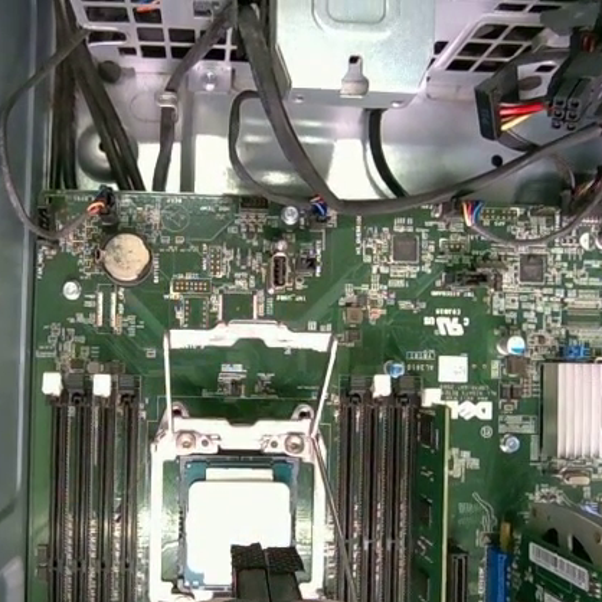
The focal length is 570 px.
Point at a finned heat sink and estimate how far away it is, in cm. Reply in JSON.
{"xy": [598, 409], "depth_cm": 24.2}
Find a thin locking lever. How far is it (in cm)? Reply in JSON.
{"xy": [340, 520], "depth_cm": 24.8}
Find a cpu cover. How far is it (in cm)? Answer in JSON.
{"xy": [251, 337], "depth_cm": 24.3}
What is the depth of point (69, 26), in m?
0.241
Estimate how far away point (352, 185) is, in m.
0.267
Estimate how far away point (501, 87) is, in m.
0.213
